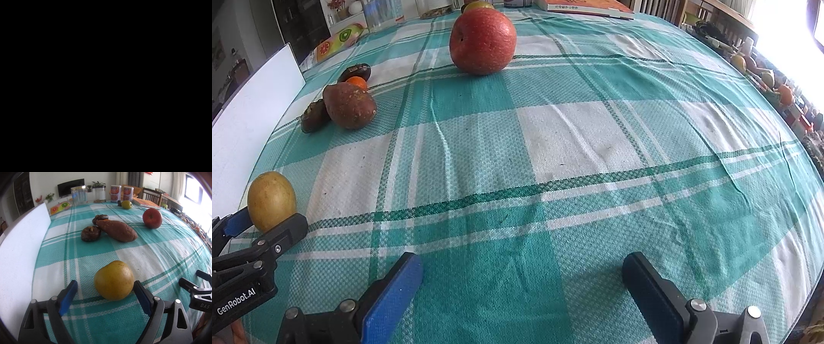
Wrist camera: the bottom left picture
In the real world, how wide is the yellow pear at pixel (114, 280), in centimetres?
4.7 centimetres.
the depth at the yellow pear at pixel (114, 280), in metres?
0.081 metres.
